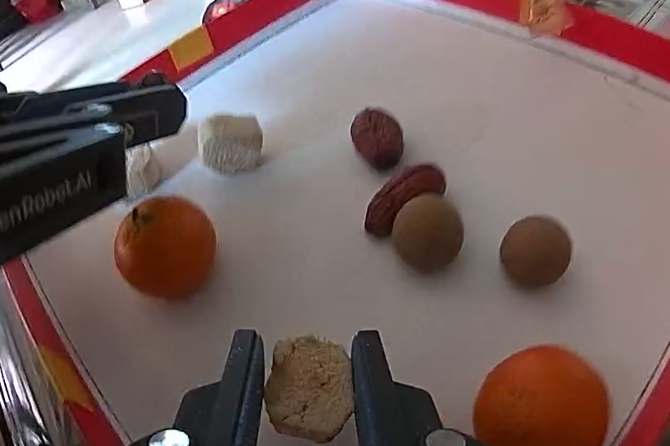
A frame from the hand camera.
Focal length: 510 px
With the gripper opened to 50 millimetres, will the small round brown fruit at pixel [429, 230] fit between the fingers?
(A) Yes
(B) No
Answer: A
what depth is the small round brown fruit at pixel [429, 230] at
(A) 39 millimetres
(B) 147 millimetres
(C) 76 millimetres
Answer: B
